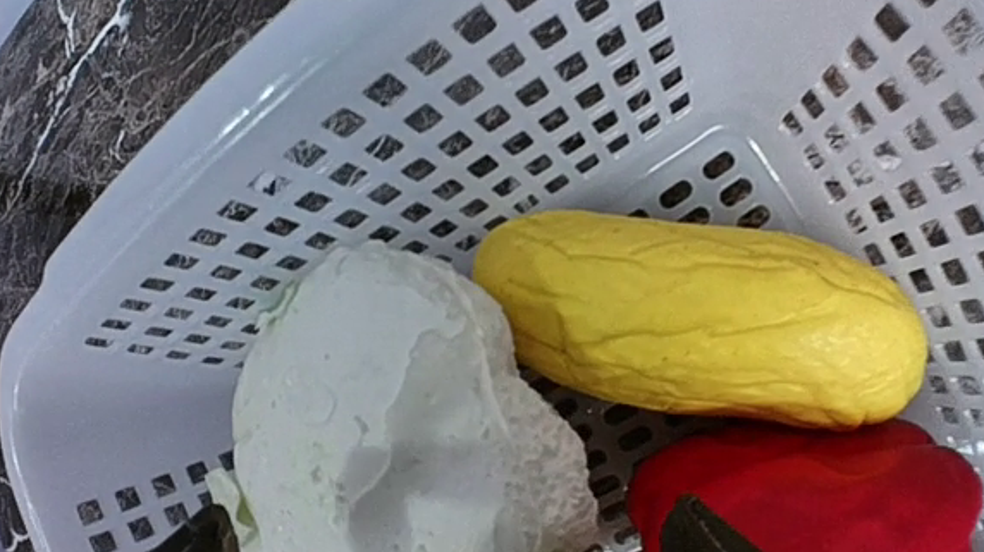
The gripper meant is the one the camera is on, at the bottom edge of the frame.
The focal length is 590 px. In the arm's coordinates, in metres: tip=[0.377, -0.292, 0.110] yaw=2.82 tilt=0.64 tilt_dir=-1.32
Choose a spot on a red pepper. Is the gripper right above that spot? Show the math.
Red pepper: at (867, 513)
Where the gripper would land: (469, 519)
Offset right in the image ≈ 0.079 m
Offset up in the image ≈ -0.007 m
Image right, in the arm's axes = (cos(yaw), sin(yaw)) = (cos(2.82), sin(2.82)) = (-0.949, 0.316)
Image up, in the arm's axes = (-sin(yaw), cos(yaw)) = (-0.316, -0.949)
Move = offset right · image right + offset up · image up = 0.079 · (-0.949, 0.316) + (-0.007) · (-0.316, -0.949) = (-0.073, 0.032) m
New position = tip + move = (0.377, -0.292) + (-0.073, 0.032) = (0.304, -0.260) m
Length of the move = √((-0.073)² + 0.032²) = 0.080 m
Lined up (within 0.02 m)? 0.080 ≥ 0.02, so no
